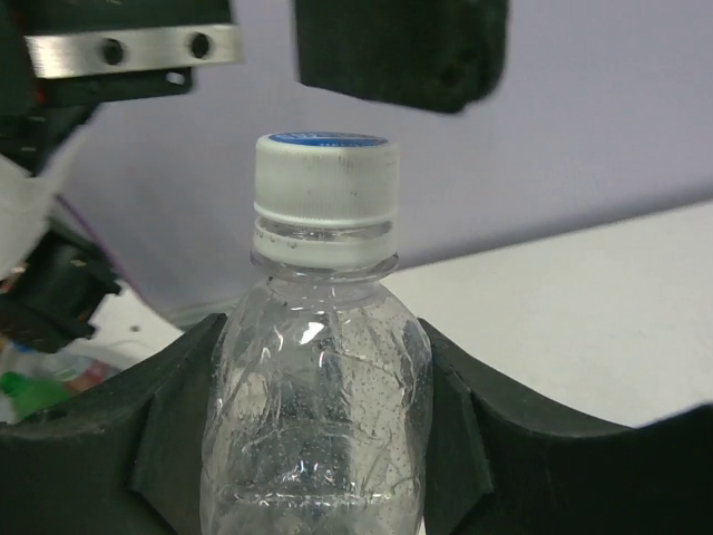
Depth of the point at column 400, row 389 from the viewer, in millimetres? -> 102 millimetres
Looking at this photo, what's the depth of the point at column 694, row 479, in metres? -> 0.039 metres
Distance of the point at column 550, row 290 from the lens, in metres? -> 0.713 metres
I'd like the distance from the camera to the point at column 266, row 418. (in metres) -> 0.096 metres
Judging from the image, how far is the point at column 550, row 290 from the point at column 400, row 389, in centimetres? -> 66.8 centimetres
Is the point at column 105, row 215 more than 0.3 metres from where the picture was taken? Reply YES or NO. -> YES
